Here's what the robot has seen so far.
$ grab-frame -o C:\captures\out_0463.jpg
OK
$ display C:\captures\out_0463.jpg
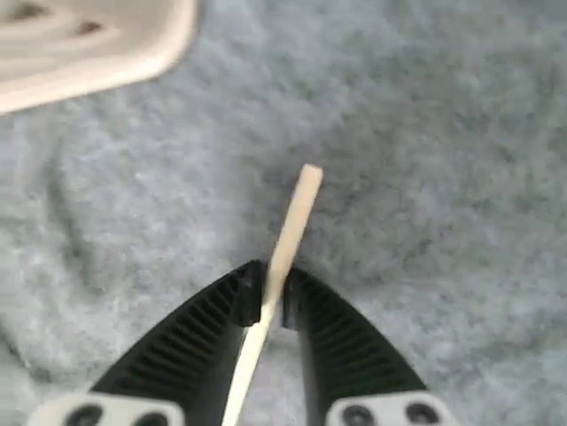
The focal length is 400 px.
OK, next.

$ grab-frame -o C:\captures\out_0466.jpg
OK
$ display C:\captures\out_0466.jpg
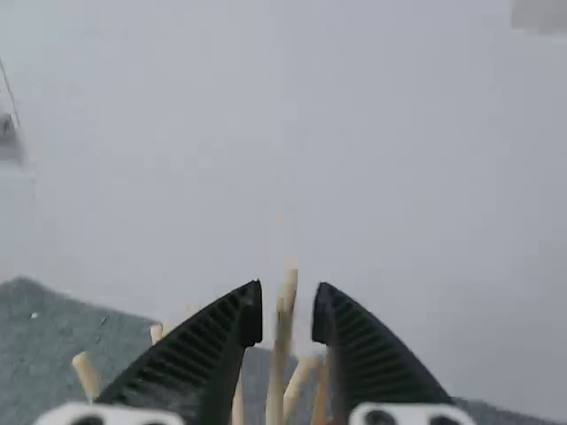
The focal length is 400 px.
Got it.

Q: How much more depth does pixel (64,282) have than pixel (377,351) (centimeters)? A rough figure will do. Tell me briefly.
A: I'd say 48cm.
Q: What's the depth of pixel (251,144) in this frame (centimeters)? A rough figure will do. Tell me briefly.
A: Maybe 37cm.
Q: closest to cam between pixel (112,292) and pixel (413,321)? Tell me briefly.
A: Going with pixel (413,321).
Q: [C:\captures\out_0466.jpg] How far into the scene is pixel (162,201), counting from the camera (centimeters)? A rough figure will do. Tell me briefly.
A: Looks like 44cm.
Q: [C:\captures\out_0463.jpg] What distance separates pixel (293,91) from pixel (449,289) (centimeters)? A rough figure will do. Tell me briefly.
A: The distance is about 7cm.
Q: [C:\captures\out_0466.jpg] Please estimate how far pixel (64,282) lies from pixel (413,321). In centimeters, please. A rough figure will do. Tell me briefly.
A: About 47cm, straight-line.
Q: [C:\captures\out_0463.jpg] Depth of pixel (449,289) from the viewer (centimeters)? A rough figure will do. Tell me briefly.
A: Looks like 12cm.
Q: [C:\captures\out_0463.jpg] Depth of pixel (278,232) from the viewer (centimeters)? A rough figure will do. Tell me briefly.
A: Looks like 12cm.
